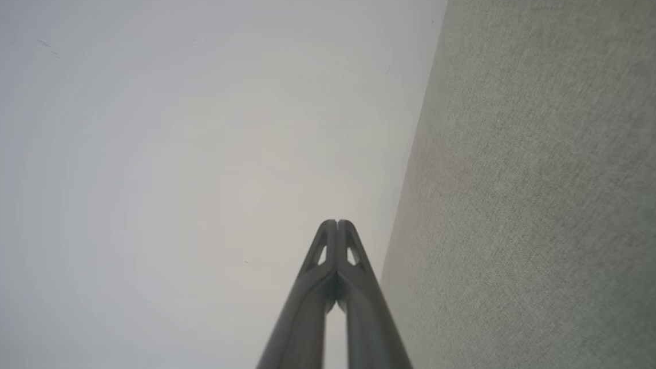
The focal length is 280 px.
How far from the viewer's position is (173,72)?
465 millimetres

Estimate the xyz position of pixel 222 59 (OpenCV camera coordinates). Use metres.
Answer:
(-0.175, -0.208, 0.464)

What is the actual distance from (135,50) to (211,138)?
0.179 m

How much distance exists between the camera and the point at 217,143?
0.520m

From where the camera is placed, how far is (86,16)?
421mm

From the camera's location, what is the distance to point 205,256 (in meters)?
0.622

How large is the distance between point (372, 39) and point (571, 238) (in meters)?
0.442

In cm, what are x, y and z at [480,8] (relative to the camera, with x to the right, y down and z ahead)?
(12.4, -14.3, 21.8)

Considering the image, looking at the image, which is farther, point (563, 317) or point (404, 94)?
point (404, 94)

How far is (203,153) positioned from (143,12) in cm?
24.0

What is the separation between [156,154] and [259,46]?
272 millimetres

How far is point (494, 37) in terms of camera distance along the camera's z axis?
0.647ft

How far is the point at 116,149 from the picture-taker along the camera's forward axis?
509 mm

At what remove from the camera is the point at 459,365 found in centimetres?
23.7

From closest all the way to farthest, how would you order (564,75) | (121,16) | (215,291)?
(564,75)
(121,16)
(215,291)

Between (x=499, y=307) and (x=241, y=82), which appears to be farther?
(x=241, y=82)

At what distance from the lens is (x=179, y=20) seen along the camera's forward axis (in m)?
0.434

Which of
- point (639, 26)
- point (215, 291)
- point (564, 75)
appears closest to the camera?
point (639, 26)

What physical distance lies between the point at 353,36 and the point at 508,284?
43.8 centimetres

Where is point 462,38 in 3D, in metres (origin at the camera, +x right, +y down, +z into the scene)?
(0.123, -0.134, 0.249)

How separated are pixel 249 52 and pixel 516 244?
0.461 metres

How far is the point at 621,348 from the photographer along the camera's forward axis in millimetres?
109

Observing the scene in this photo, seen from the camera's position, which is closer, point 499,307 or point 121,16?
point 499,307
